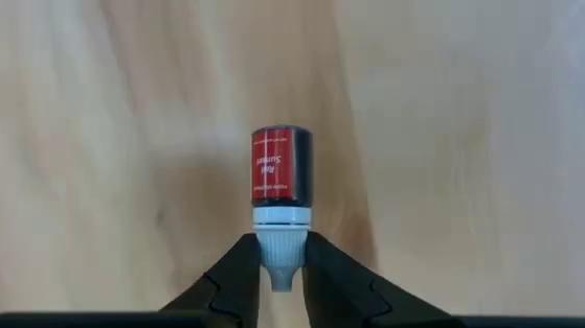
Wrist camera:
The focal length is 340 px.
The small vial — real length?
4.8 cm
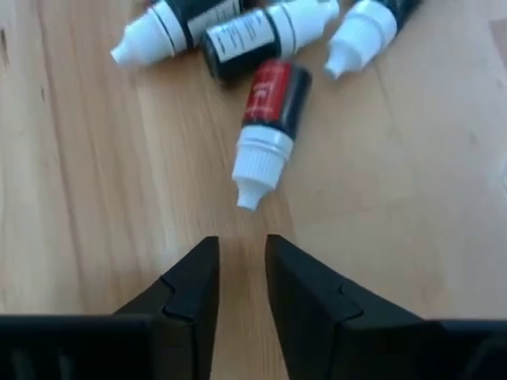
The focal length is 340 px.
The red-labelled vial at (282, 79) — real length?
4.8 cm
